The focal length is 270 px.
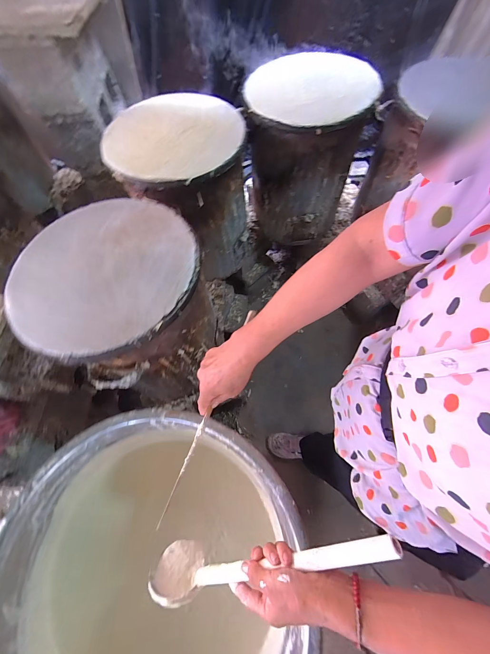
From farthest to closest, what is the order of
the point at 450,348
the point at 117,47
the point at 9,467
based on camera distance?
1. the point at 117,47
2. the point at 9,467
3. the point at 450,348

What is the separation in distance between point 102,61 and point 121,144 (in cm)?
57.0

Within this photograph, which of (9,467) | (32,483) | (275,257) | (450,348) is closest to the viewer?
(450,348)

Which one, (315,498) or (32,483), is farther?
(315,498)

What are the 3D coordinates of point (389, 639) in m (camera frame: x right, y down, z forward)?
(0.139, 0.299, 0.258)

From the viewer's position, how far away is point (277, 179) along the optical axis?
91.4cm

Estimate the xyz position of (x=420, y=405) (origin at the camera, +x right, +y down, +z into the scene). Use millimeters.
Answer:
(170, 76, 262)

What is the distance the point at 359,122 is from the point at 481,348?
0.848 m

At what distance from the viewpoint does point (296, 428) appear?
122.1 cm

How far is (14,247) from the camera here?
3.130ft

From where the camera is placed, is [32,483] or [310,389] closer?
[32,483]

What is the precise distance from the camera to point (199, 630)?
0.587m

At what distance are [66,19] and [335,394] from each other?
43.52 inches

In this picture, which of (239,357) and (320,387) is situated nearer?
(239,357)

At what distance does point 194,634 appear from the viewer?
583 millimetres

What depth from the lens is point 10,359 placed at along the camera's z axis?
69.9 cm

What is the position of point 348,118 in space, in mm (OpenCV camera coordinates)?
(278, -559, 725)

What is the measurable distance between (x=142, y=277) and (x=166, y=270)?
4.7cm

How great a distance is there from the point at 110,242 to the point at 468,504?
65.4 cm

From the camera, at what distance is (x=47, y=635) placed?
1.691 ft

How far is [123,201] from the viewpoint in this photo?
2.050 feet

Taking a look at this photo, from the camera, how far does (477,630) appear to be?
245 mm

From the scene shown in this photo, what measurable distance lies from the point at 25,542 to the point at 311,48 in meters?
1.496
